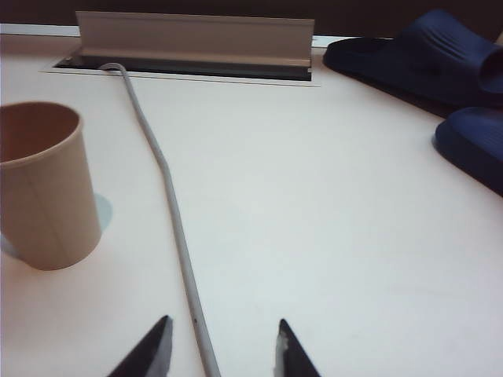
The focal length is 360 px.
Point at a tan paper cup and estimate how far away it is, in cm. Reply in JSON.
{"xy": [49, 216], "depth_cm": 21.2}
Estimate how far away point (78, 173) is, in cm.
21.6
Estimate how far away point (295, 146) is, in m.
0.363
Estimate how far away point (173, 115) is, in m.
0.415
